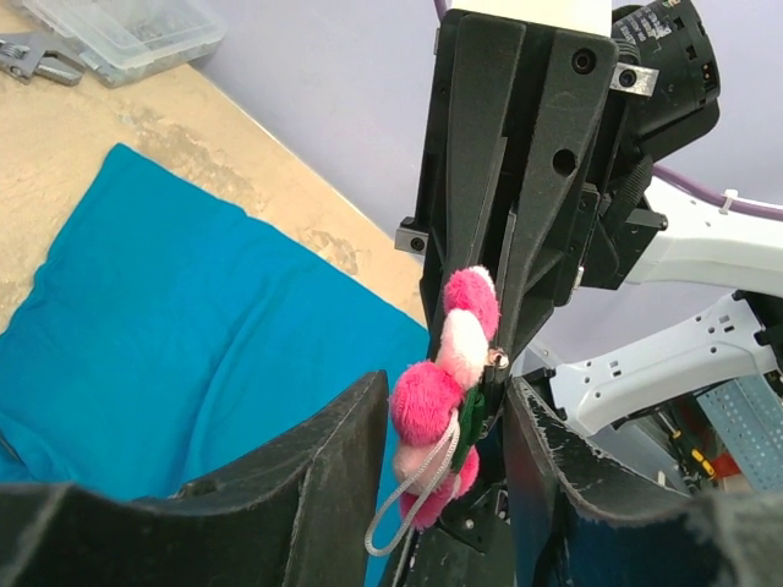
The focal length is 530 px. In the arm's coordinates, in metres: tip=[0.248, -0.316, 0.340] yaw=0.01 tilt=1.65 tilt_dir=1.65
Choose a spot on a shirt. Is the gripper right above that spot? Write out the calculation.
Shirt: pixel (165, 318)
Spot straight below the gripper: (444, 382)
Error right in the image ≈ -0.069 m
Error up in the image ≈ 0.230 m
Image right, in the arm's axes = (cos(yaw), sin(yaw)) = (cos(0.01), sin(0.01)) = (1.000, 0.010)
Image up, in the arm's axes = (-sin(yaw), cos(yaw)) = (-0.010, 1.000)
Move = error right × image right + error up × image up = -0.069 × (1.000, 0.010) + 0.230 × (-0.010, 1.000) = (-0.071, 0.229) m
New position = tip + move = (0.248, -0.316) + (-0.071, 0.229) = (0.177, -0.087) m
Distance to move = √((-0.071)² + 0.229²) = 0.240 m
Lined up (within 0.02 m)? 0.240 ≥ 0.02, so no
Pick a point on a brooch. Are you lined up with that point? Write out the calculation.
Brooch: pixel (447, 367)
Spot straight below the gripper: (444, 382)
Error right in the image ≈ -0.012 m
Error up in the image ≈ -0.013 m (as if seen from straight overhead; perspective puts the point's pixel above the landing spot)
Image right, in the arm's axes = (cos(yaw), sin(yaw)) = (cos(0.01), sin(0.01)) = (1.000, 0.010)
Image up, in the arm's axes = (-sin(yaw), cos(yaw)) = (-0.010, 1.000)
Move = error right × image right + error up × image up = -0.012 × (1.000, 0.010) + (-0.013) × (-0.010, 1.000) = (-0.012, -0.013) m
New position = tip + move = (0.248, -0.316) + (-0.012, -0.013) = (0.236, -0.329) m
Distance to move = √((-0.012)² + (-0.013)²) = 0.018 m
Lined up (within 0.02 m)? 0.018 < 0.02, so yes
